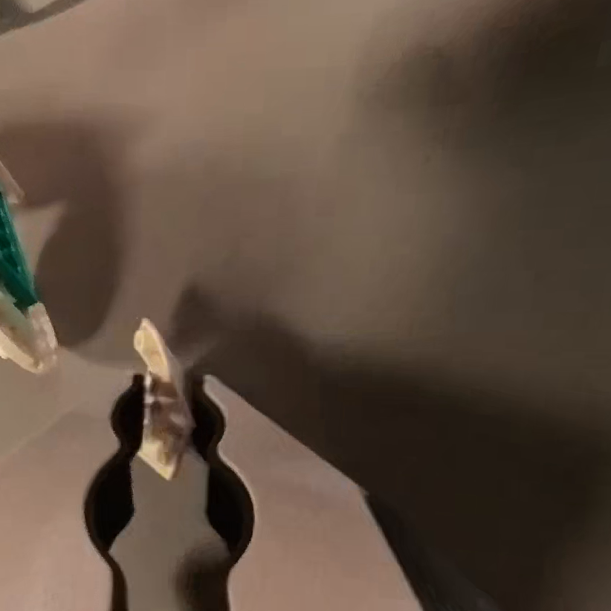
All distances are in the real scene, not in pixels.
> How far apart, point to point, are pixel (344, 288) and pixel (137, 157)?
3.1 inches
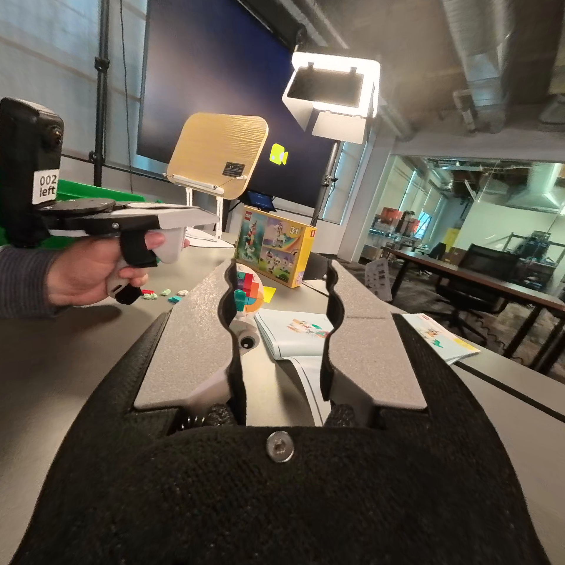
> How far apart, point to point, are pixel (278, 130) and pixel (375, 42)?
105.2 inches
